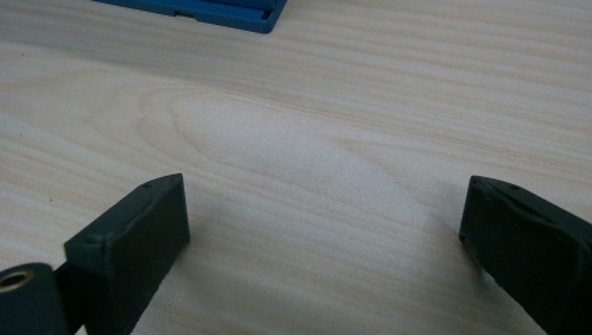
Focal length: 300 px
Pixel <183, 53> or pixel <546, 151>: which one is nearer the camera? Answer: pixel <546, 151>
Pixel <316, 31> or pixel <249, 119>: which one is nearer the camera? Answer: pixel <249, 119>
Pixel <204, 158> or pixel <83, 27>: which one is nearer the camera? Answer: pixel <204, 158>
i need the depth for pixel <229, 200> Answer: around 10.6 cm
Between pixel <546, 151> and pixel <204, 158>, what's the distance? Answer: around 12.9 cm
